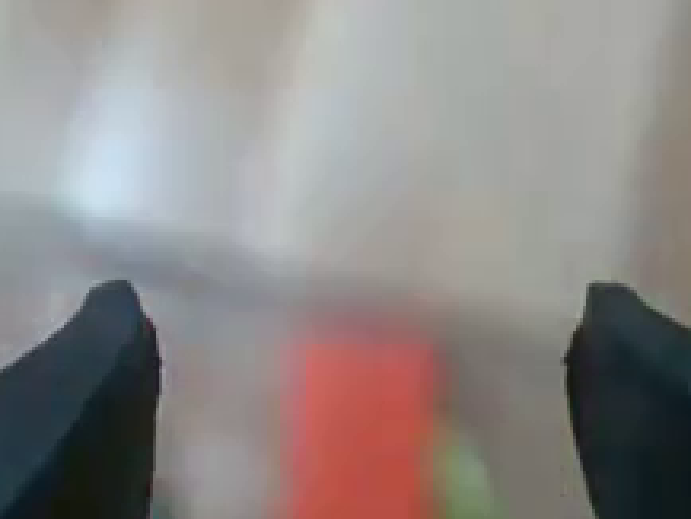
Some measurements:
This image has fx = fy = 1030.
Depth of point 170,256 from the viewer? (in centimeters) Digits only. 24.9
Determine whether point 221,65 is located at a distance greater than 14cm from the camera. yes
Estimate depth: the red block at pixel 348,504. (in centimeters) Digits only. 22.2
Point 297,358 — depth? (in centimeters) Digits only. 24.7
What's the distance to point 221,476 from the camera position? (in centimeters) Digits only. 24.8
